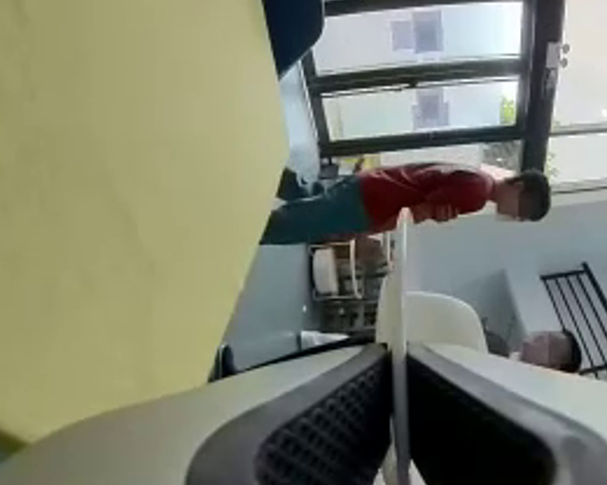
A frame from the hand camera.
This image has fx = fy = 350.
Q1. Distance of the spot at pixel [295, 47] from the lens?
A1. 0.67 m or so.

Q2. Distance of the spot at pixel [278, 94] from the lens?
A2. 0.65 m or so.

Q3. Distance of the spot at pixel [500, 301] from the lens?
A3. 4.91 m or so.

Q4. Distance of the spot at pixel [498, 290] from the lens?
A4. 4.74 m or so.

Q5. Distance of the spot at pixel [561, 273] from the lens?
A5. 4.22 m or so.

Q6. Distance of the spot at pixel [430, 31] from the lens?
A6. 2.80 m or so.

